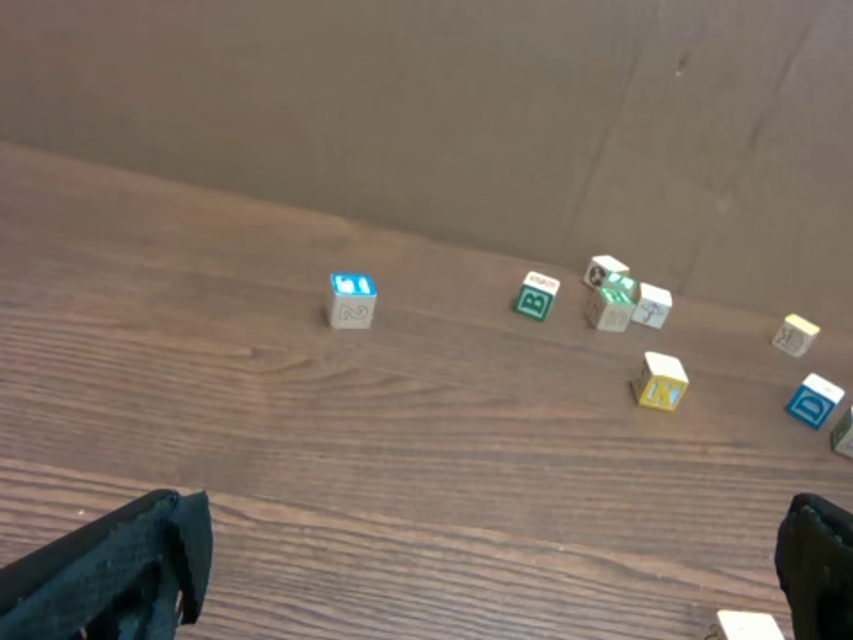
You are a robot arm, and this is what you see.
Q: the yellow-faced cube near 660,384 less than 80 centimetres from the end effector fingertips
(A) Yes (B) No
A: (A) Yes
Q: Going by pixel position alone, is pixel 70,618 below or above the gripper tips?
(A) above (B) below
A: (B) below
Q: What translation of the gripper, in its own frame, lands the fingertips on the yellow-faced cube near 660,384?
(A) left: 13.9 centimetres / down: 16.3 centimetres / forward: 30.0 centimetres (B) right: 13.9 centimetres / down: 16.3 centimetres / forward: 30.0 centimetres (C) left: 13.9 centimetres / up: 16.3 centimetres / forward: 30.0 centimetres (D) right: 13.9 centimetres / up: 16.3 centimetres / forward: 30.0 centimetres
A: (B) right: 13.9 centimetres / down: 16.3 centimetres / forward: 30.0 centimetres
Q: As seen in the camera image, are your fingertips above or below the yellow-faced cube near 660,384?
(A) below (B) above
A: (A) below
